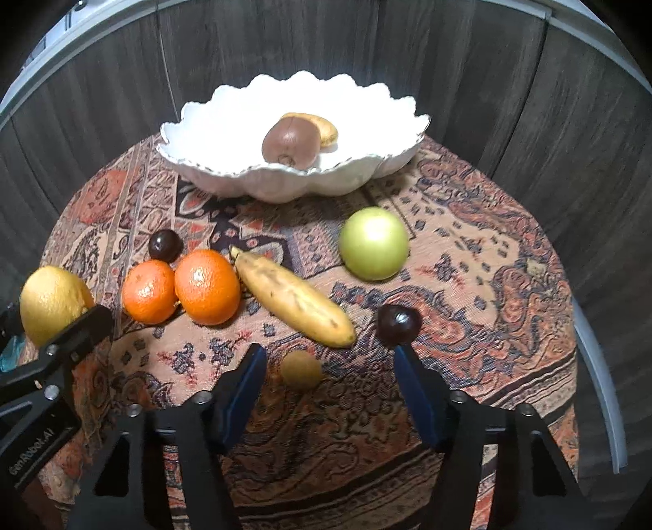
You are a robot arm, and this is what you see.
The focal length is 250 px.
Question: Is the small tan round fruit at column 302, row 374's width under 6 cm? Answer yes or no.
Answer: yes

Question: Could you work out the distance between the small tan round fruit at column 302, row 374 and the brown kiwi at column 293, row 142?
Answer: 18.3 cm

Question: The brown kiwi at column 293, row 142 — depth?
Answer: 19.4 cm

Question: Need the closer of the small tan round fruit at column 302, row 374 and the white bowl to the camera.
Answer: the small tan round fruit

